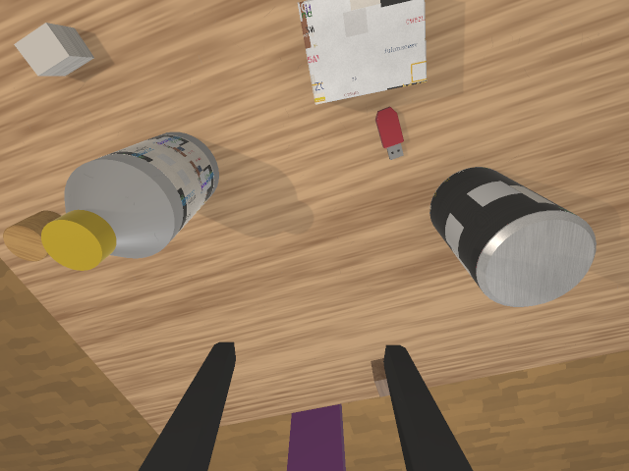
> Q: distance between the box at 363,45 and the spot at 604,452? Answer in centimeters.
I get 291.2 centimeters.
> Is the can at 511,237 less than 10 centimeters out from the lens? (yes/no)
No
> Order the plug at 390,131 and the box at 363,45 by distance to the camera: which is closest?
The box is in front.
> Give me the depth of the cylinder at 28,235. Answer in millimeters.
I'd say 284 millimeters.
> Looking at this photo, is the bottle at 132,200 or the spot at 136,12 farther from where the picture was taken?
Looks like the spot at 136,12.
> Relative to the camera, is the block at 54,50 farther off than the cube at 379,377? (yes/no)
No
